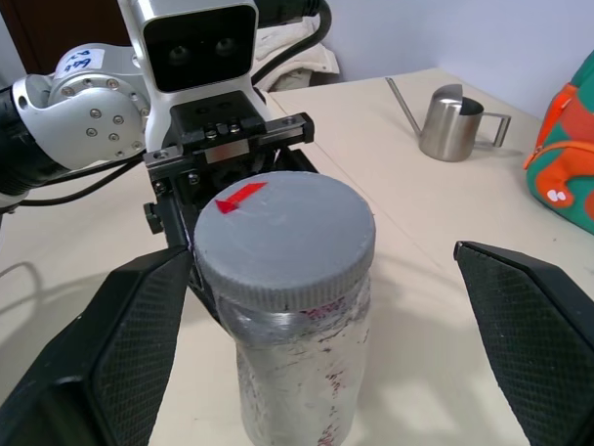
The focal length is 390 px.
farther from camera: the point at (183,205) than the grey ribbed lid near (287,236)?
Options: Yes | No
Yes

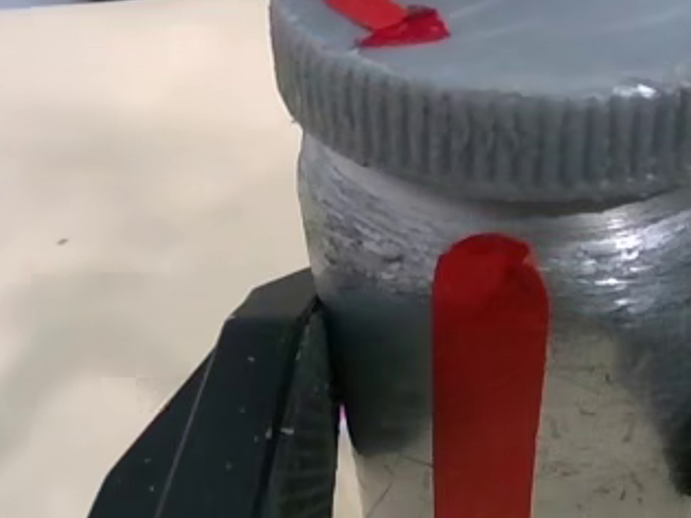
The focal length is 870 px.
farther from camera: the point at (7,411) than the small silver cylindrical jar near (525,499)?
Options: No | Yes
Yes

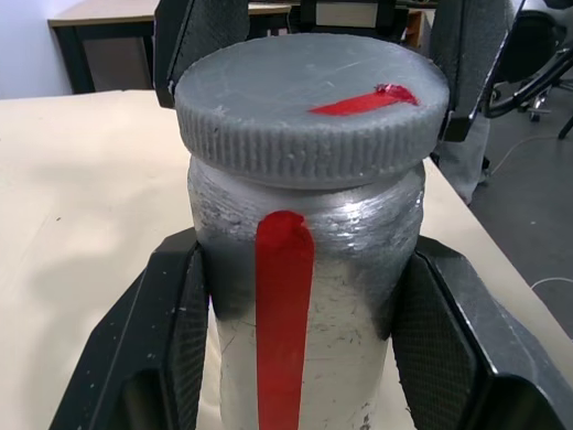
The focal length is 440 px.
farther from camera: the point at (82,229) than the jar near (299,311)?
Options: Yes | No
Yes

